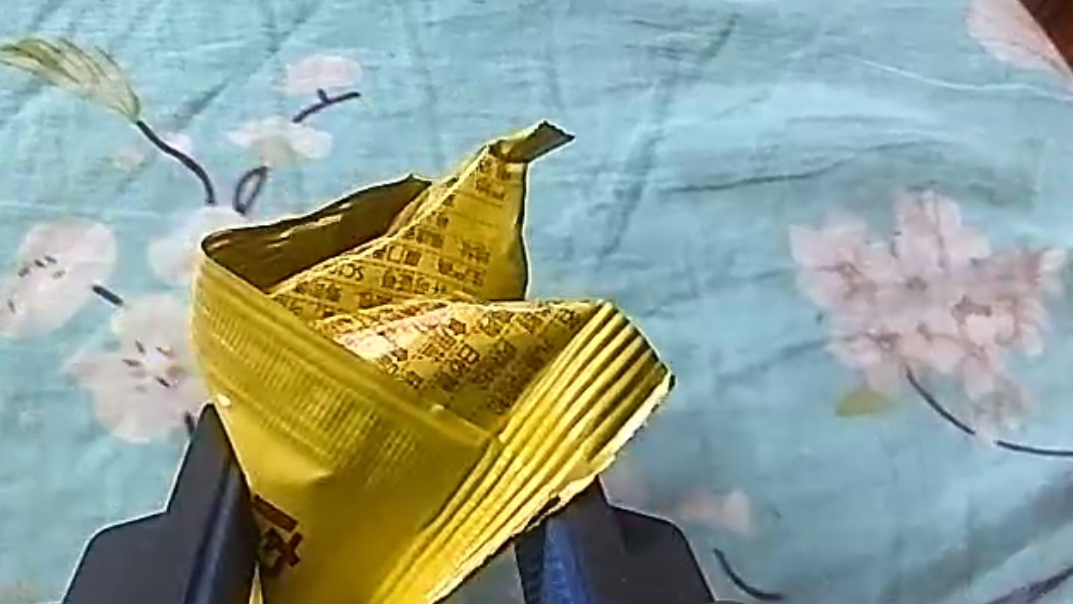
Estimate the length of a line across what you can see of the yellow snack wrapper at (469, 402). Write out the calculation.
True size ≈ 4.3 cm
Edge pixels: (247, 477), (647, 344)
Apparent size = sqrt((647 - 247)^2 + (477 - 344)^2) = 422 px
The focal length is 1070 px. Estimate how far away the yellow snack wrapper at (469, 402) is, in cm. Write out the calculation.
Depth = focal length * true size / apparent size = 1070 * 4.3 / 422 = 10.9 cm
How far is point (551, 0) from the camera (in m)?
0.225
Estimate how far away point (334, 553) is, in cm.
10.5
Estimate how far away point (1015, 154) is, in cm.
23.7
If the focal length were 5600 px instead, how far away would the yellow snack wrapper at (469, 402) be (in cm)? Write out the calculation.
Depth = focal length * true size / apparent size = 5600 * 4.3 / 422 = 57.1 cm
